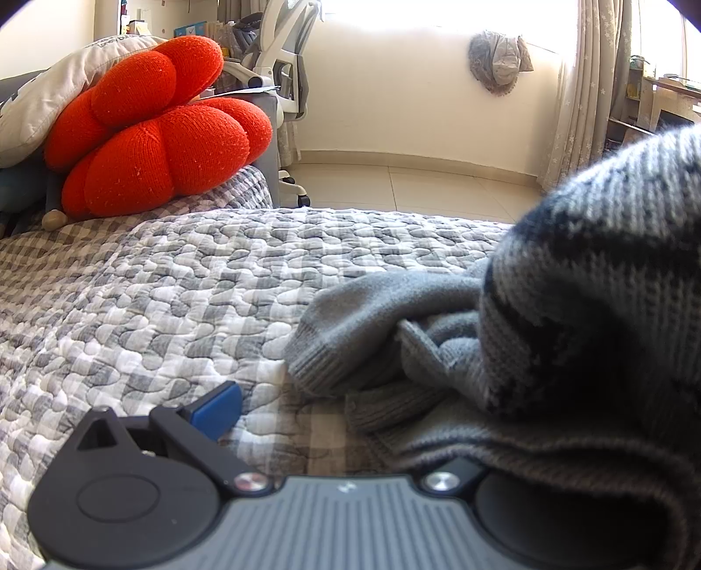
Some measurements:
Camera-to-red flower-shaped cushion at (153, 140) range?
=> 12.8in.
Find the distance between the spot at (130, 112) and the camera.
=> 13.0in.
whats closer to the camera the spot at (454, 59) or the checked quilt at (175, 280)
=> The checked quilt at (175, 280).
Depth reading at the spot at (224, 247)?
=> 10.5in.
Pick the nearer of the spot at (203, 191) and the spot at (537, 445).
=> The spot at (537, 445).
What is the distance between the camera and the spot at (419, 141)?
=> 75.2in.
